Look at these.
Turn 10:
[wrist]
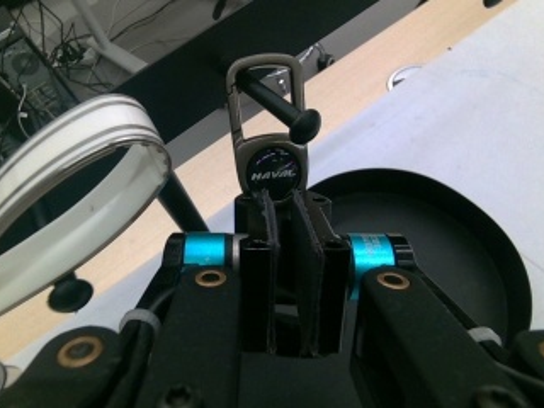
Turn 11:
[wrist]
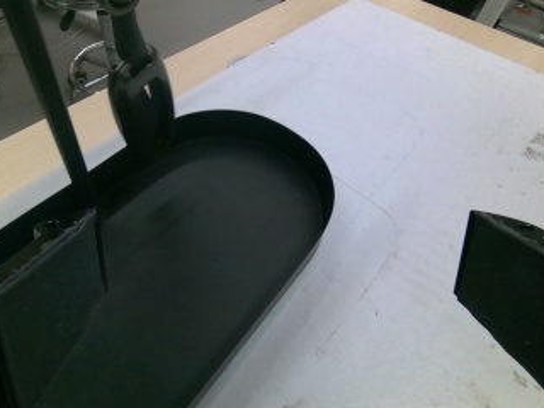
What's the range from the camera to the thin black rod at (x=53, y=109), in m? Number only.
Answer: 0.175
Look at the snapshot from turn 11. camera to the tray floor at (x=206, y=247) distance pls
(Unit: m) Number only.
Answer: 0.256
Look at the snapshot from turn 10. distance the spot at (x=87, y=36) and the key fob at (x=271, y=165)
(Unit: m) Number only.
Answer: 1.943
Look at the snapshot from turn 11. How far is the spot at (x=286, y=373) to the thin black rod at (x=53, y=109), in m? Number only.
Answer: 0.191
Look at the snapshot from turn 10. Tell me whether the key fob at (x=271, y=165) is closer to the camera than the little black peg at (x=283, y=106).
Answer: No
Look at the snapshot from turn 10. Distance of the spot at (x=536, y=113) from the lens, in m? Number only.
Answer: 0.309
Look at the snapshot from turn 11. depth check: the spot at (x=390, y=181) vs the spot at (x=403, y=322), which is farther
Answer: spot at (x=390, y=181)
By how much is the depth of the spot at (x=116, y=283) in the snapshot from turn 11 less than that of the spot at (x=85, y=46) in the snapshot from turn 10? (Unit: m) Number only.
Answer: 1.385
